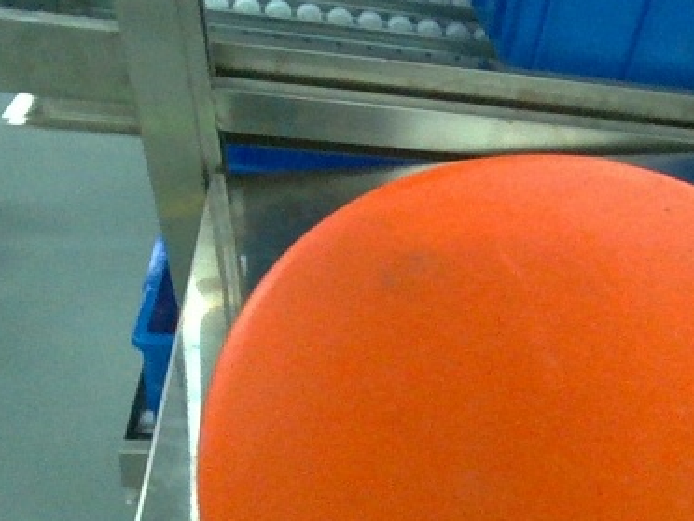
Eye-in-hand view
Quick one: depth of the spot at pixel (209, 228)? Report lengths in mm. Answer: The camera is separated from the spot at pixel (209, 228) by 610 mm.
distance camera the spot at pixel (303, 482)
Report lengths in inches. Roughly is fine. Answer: In this image, the depth of the spot at pixel (303, 482) is roughly 3 in.
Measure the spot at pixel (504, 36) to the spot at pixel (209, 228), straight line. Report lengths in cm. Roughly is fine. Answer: In the real scene, the spot at pixel (504, 36) and the spot at pixel (209, 228) are separated by 37 cm, point to point.
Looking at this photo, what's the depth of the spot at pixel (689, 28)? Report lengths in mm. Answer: Along the camera's viewing axis, the spot at pixel (689, 28) is 733 mm out.
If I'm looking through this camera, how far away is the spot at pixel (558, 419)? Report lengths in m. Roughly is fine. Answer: The distance from the camera to the spot at pixel (558, 419) is 0.07 m.
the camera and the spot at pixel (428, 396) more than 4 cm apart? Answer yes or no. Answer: yes
